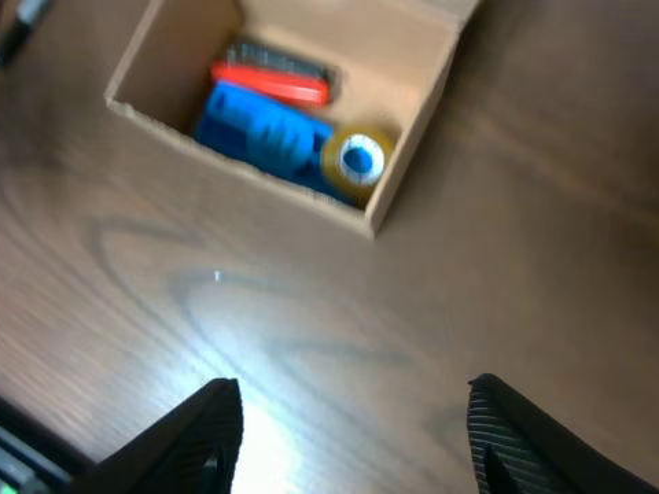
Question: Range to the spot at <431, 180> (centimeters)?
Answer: 36.1 cm.

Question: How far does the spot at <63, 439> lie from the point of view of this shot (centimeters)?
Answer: 38.1 cm.

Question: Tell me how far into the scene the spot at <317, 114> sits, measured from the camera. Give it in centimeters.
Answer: 37.6 cm.

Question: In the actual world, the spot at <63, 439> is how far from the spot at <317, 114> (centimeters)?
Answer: 34.6 cm.

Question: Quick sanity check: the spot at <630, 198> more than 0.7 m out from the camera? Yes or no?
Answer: No.

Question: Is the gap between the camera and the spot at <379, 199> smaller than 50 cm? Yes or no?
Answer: Yes.

